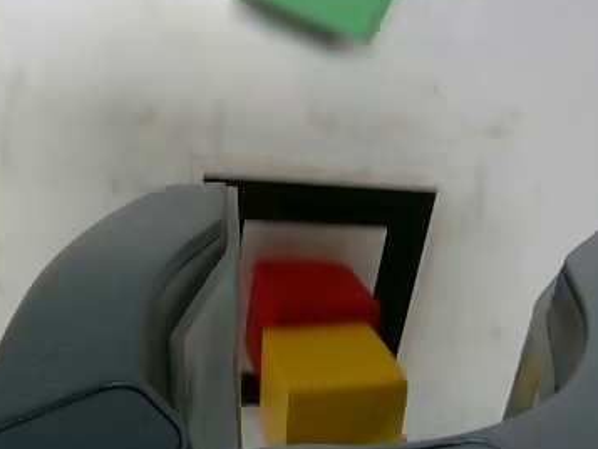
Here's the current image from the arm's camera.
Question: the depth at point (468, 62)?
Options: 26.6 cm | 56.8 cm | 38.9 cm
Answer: 26.6 cm

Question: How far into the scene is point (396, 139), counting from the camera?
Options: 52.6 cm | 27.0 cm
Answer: 27.0 cm

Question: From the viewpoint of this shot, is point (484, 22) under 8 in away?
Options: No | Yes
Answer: No

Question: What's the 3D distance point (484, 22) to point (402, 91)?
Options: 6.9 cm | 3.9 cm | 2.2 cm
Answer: 3.9 cm

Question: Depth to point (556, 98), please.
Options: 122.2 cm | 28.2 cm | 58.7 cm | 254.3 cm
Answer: 28.2 cm

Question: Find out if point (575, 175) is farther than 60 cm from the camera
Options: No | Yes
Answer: No

